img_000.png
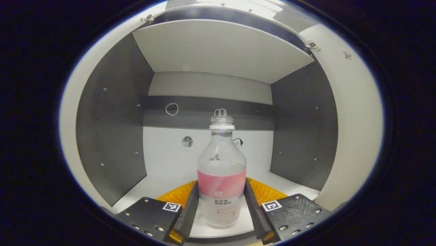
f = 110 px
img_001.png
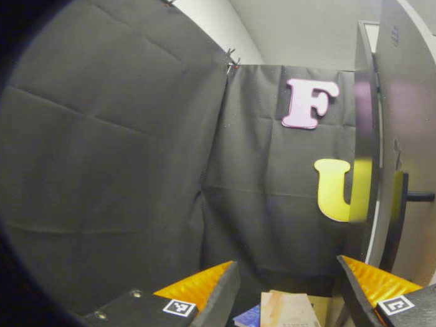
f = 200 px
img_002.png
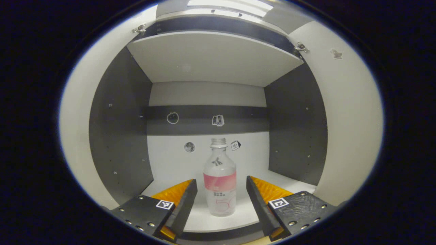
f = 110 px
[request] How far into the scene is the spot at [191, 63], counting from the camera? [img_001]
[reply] That's 846 mm.
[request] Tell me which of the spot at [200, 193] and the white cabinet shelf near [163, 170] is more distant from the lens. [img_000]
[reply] the white cabinet shelf near [163, 170]
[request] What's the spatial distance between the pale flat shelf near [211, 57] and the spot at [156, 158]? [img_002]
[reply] Just about 425 mm.
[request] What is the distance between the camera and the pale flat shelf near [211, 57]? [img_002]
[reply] The pale flat shelf near [211, 57] sits about 260 mm away.
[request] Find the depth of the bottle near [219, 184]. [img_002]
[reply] I'd say 161 mm.
